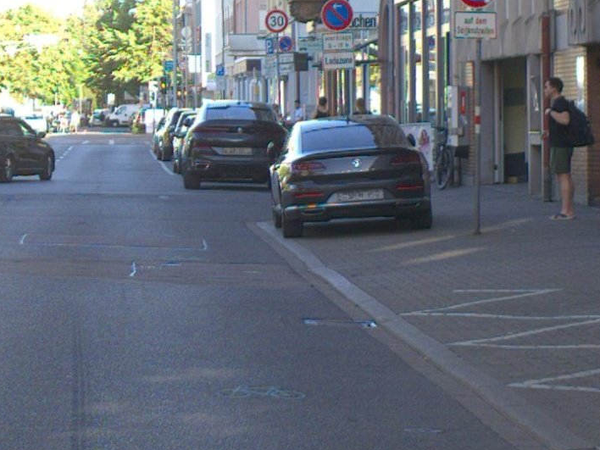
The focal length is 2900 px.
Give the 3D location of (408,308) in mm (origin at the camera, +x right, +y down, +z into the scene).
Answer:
(862, 654, 23158)

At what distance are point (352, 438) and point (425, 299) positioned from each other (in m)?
10.1

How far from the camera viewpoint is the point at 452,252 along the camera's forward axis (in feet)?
98.8

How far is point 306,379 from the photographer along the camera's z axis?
17.0 metres

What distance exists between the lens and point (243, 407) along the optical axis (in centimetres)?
1527

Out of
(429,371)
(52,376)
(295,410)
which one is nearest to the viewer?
(295,410)

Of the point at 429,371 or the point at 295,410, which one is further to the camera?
the point at 429,371

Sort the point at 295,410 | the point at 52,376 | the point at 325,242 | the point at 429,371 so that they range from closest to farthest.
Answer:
the point at 295,410 < the point at 52,376 < the point at 429,371 < the point at 325,242

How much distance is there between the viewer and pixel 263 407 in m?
15.2

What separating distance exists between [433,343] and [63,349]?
2896mm

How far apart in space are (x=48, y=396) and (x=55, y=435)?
5.66 feet

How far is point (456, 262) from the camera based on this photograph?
2865 cm

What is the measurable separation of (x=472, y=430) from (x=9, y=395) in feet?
8.51

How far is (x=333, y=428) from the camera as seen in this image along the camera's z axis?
573 inches

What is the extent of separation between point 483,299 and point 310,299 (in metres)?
1.68

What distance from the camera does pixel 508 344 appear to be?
19.4 meters

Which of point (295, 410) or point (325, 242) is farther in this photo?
point (325, 242)

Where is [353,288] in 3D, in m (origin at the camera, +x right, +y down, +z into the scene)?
(0.49, 0.57, 26.42)

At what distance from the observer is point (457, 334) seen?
802 inches

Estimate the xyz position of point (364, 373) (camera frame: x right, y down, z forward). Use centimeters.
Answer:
(39, 89, 1758)

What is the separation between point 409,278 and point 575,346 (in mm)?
7622

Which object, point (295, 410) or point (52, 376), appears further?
point (52, 376)

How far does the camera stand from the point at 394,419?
15.0 metres
